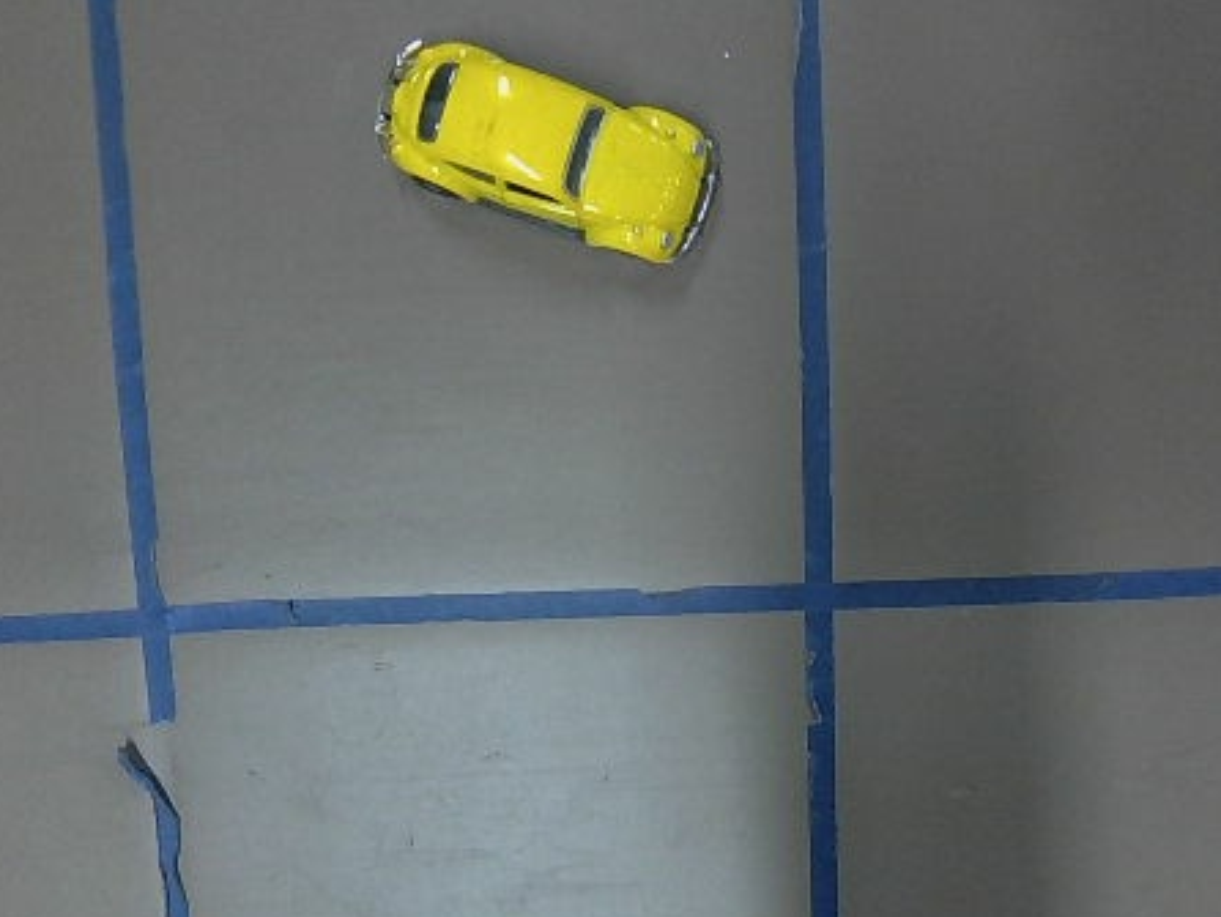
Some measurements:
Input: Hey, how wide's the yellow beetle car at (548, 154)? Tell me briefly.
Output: Around 1.8 inches across.
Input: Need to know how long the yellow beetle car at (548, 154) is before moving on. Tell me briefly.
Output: around 4.5 inches
